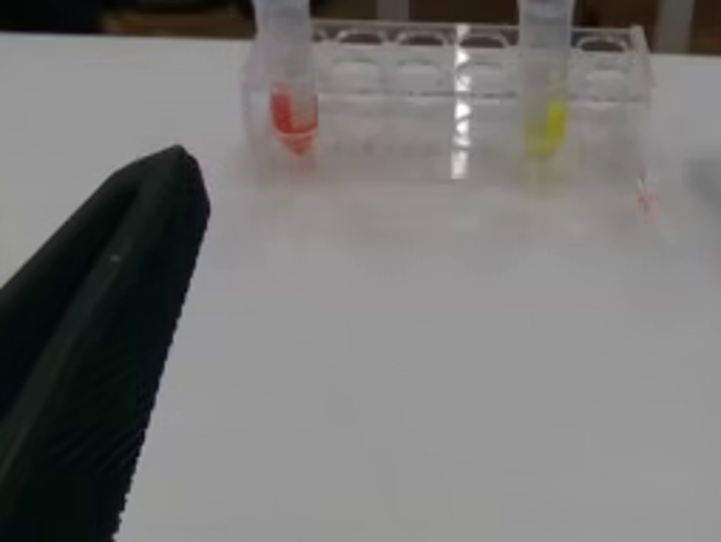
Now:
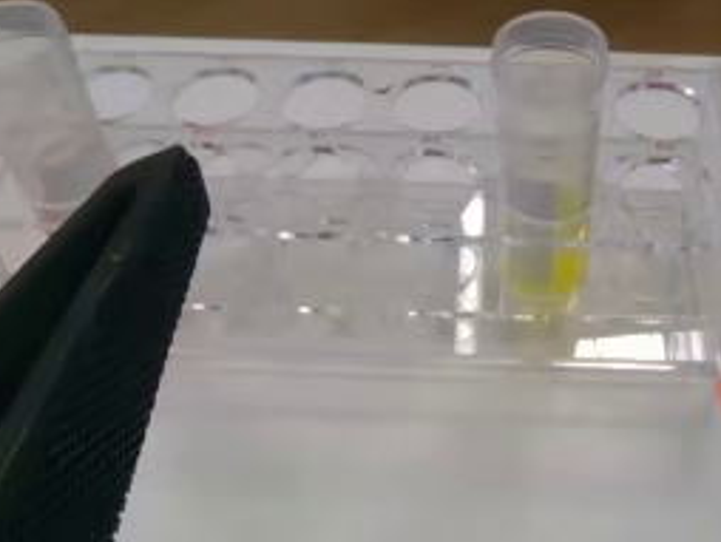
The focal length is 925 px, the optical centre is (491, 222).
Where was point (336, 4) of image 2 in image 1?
hidden
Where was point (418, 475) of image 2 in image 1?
[476, 237]
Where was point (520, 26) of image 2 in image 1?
out of view
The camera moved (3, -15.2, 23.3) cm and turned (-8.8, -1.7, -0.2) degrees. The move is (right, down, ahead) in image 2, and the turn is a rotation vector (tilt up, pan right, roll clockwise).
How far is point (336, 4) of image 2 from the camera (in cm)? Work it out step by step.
Same point in image 1: hidden, so can't triangulate
Depth ≈ 166.9 cm
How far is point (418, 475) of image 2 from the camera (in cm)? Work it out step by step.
Same point in image 1: (476, 237)
Lens distortion: small
Corrected for the turn = (476, 237) rotated by (8.8, 1.7, 0.2) degrees = (504, 94)
Disparity in y = 94 − 475 = -381 px
Pixels from centre = 94 − 222 = -128 px
Depth = (focal length × move down − pixels from centre × move ahead) ÷ disparity = (925 × (-15.2) − (-128) × 23.3) ÷ (-381) = (-14060 − (-2982.4)) ÷ (-381) = -11077.6 ÷ (-381) = 29.1 cm
